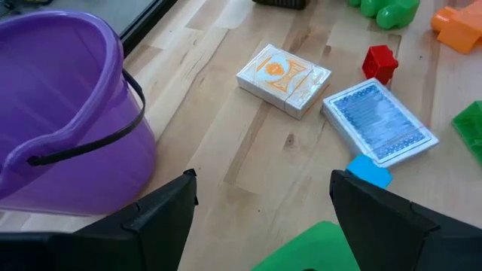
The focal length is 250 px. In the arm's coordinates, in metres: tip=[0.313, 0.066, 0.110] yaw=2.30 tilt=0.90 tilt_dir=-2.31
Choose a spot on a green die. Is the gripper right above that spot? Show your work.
Green die: pixel (305, 247)
Going straight down, the gripper lands at: (272, 231)
Error right in the image ≈ 0.019 m
Error up in the image ≈ -0.022 m
Image right, in the arm's axes = (cos(yaw), sin(yaw)) = (cos(2.30), sin(2.30)) = (-0.666, 0.746)
Image up, in the arm's axes = (-sin(yaw), cos(yaw)) = (-0.746, -0.666)
Move = error right · image right + error up · image up = 0.019 · (-0.666, 0.746) + (-0.022) · (-0.746, -0.666) = (0.004, 0.029) m
Target = tip + move = (0.313, 0.066) + (0.004, 0.029) = (0.317, 0.095) m
Length of the move = √(0.004² + 0.029²) = 0.029 m
Lined up (within 0.02 m)? 0.029 ≥ 0.02, so no
